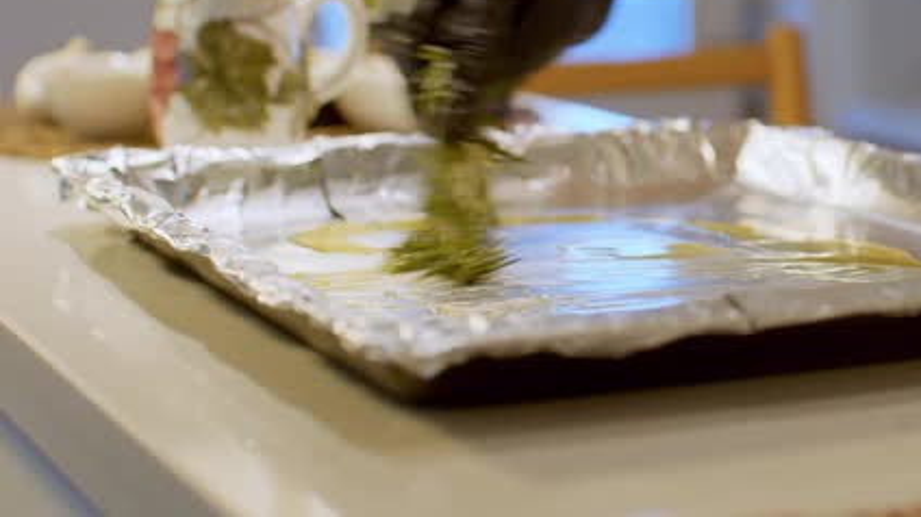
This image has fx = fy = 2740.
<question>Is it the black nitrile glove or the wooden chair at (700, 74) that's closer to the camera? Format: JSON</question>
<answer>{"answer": "black nitrile glove"}</answer>
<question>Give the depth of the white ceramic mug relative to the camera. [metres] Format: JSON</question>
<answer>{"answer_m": 1.6}</answer>
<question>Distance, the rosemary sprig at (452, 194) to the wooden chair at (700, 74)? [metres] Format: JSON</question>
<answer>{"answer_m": 1.0}</answer>
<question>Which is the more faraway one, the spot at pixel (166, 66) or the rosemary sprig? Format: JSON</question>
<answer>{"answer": "spot at pixel (166, 66)"}</answer>
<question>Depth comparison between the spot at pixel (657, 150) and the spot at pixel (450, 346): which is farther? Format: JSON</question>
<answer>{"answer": "spot at pixel (657, 150)"}</answer>
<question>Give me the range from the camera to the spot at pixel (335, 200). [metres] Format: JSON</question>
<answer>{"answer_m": 1.5}</answer>
